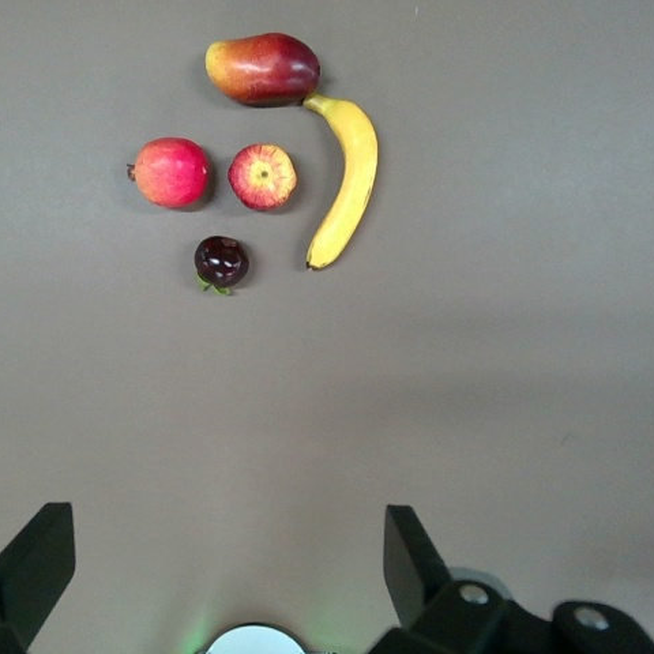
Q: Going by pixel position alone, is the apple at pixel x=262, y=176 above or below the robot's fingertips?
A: Above
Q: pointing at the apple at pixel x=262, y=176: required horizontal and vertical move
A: Right 10 mm, up 191 mm
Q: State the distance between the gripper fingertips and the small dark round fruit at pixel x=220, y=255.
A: 442 mm
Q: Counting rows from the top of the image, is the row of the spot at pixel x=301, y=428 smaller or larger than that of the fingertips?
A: Smaller
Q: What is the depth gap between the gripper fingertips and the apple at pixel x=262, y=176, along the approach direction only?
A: 406 mm
